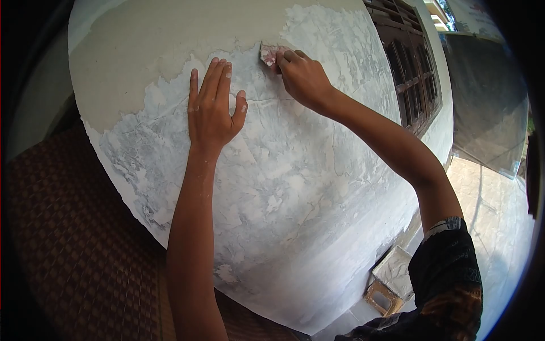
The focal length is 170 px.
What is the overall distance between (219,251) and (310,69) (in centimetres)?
43.7

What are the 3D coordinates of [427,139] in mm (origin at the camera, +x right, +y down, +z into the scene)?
(990, -224, 762)

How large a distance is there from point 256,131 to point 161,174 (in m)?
0.208

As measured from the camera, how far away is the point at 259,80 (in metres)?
0.310

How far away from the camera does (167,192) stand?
0.299 metres

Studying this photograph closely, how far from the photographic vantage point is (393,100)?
0.513 metres

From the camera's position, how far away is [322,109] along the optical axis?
0.268 meters

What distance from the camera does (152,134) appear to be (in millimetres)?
256

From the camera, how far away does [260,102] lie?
12.86 inches

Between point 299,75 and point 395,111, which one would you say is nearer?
point 299,75

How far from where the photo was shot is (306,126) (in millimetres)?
387

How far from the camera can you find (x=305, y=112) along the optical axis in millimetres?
374

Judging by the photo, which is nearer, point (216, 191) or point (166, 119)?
point (166, 119)

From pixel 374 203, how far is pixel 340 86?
0.476m

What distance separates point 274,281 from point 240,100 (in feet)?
1.764

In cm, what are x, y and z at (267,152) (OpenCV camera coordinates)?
(-1.0, -4.7, 36.9)

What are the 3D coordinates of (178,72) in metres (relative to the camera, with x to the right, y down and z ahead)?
(-0.168, -0.184, 0.241)

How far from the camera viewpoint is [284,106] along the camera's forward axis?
13.81 inches

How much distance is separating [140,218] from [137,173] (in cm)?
9.7

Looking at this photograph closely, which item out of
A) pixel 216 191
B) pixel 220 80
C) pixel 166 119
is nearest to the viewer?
pixel 220 80

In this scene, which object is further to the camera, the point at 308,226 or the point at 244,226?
the point at 308,226

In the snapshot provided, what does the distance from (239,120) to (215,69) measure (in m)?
0.099

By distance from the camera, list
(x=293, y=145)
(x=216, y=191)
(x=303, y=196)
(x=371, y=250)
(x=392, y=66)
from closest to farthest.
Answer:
1. (x=216, y=191)
2. (x=293, y=145)
3. (x=303, y=196)
4. (x=392, y=66)
5. (x=371, y=250)
